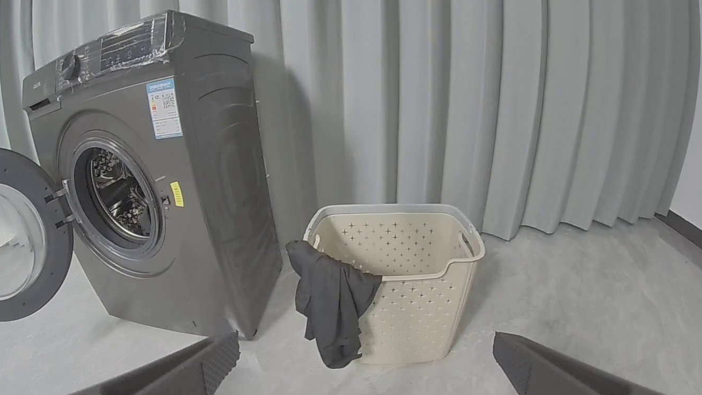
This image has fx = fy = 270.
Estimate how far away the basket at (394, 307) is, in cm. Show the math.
Real size ≈ 42.0 cm
Opposite edges: (394, 204), (395, 363)
Size in the image = √((395 - 394)² + (363 - 204)²) = 159 px
Depth = focal length · real size / size in the image = 270 · 42.0 / 159 = 71.3 cm
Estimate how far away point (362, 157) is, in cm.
103.0
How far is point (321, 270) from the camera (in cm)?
49.8
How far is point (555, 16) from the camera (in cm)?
80.4
